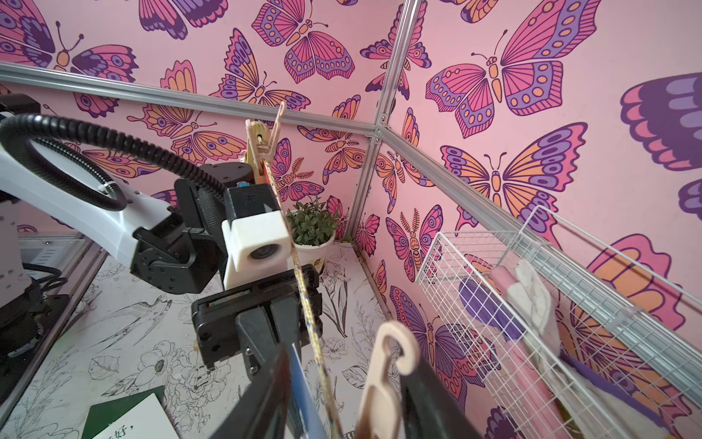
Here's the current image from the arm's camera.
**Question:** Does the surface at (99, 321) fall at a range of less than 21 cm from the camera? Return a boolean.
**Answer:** false

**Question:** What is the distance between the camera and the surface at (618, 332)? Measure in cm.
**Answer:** I'd estimate 25.7 cm.

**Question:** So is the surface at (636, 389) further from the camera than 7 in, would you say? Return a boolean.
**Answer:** true

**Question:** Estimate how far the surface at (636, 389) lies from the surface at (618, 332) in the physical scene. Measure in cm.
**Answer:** Around 8.3 cm.

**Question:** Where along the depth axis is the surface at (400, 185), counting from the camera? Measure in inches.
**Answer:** 27.3 in.

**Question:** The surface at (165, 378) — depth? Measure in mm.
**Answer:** Its depth is about 466 mm.

